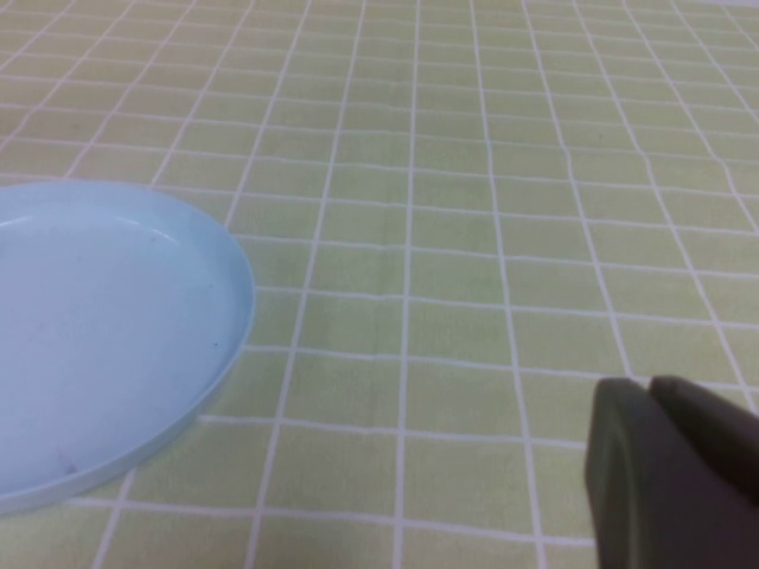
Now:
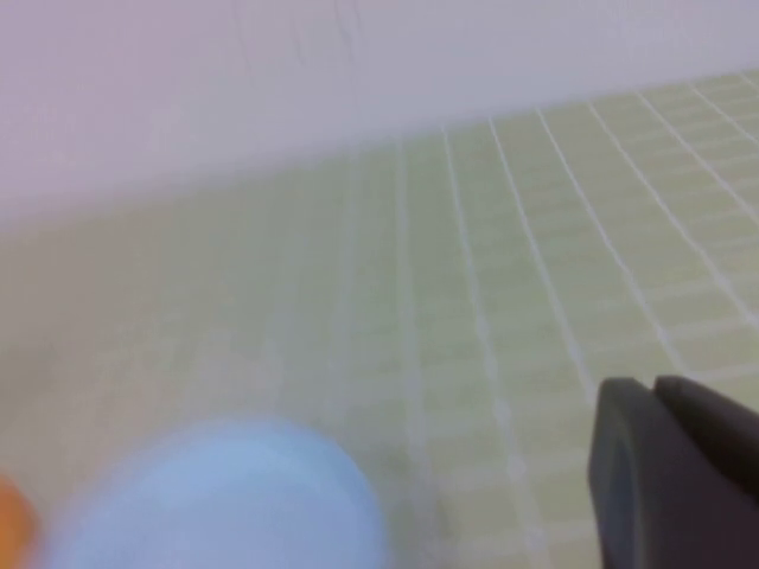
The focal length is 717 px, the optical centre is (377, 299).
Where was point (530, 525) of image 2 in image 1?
[419, 378]
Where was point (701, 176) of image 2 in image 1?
[655, 88]
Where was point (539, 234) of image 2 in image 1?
[486, 105]
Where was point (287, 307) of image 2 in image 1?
[204, 116]
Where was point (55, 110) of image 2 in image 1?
out of view
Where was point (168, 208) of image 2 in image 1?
out of view
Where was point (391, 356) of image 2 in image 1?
[310, 191]
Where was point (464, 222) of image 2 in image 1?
[412, 75]
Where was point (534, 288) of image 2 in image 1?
[470, 157]
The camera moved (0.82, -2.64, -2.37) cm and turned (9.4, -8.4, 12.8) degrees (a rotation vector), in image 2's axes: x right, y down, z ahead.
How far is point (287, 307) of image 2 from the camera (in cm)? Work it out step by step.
Same point in image 1: (204, 116)
Lens distortion: small
Corrected for the turn = (204, 116) rotated by (-9.4, 8.4, -12.8) degrees = (293, 269)
Shift in y = 269 - 307 = -38 px
Pixels from centre = 269 - 299 = -30 px
Depth = (focal length * move down - pixels from centre * move ahead) / shift = (717 * (-2.64) - (-30) * (-2.37)) / (-38) = (-1892.88 - 71.1) / (-38) = -1963.98 / (-38) = 51.7 cm
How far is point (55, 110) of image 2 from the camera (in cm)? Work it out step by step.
Same point in image 1: out of view, so can't triangulate
Estimated depth: about 69.3 cm
